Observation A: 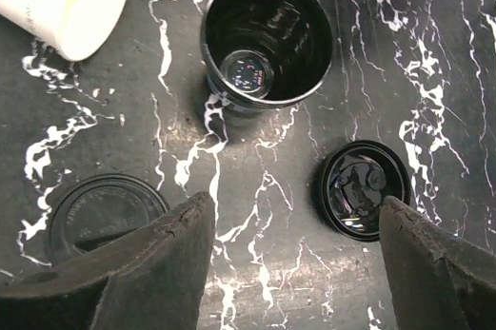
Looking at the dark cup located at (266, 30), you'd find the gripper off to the right in this shot.
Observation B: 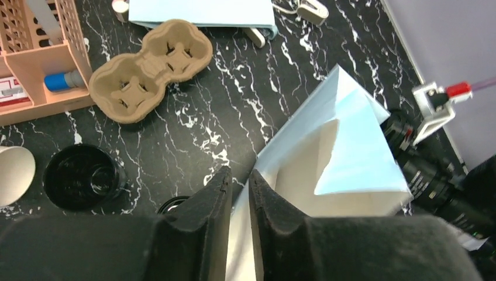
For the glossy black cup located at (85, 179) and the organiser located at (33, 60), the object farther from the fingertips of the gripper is the organiser.
